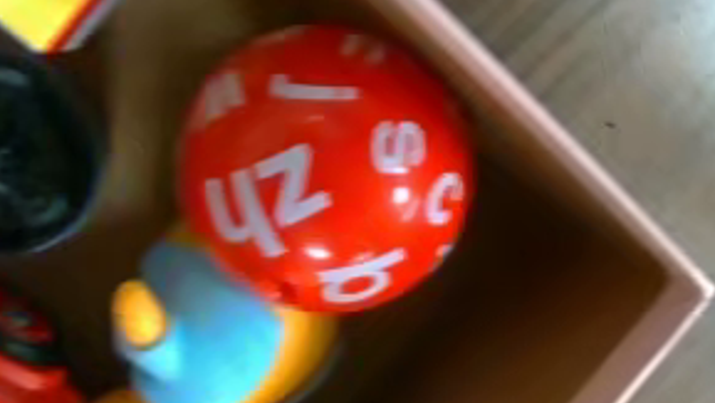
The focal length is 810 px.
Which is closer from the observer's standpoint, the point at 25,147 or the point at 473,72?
the point at 473,72

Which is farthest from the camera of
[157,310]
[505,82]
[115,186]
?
[115,186]

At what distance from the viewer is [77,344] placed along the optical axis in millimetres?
239

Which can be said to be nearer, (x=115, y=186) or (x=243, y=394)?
(x=243, y=394)

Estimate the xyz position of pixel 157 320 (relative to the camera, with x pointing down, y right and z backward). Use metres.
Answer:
(0.028, -0.046, -0.190)

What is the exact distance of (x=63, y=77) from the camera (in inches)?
8.22

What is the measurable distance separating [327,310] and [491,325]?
71mm

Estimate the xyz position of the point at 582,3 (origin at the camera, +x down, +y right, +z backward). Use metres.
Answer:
(-0.060, 0.069, -0.246)

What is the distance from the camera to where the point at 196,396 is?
19.6 cm

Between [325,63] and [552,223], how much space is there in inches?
3.99

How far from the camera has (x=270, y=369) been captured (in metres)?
0.20

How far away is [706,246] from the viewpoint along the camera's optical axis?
270 mm

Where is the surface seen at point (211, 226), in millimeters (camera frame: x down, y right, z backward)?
(5, -29, -167)

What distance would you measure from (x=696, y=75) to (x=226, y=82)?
0.16m

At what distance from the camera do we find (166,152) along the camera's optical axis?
0.767 feet

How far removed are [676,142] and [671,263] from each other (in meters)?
0.12

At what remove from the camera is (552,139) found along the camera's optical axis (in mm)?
147

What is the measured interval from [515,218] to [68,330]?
5.32 inches

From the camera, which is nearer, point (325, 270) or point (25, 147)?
point (325, 270)

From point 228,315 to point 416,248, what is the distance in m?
0.05

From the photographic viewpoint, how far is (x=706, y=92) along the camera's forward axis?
0.848ft

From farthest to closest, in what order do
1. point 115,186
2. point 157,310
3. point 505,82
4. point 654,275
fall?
point 115,186 > point 157,310 > point 654,275 > point 505,82

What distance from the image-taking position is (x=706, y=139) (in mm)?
262
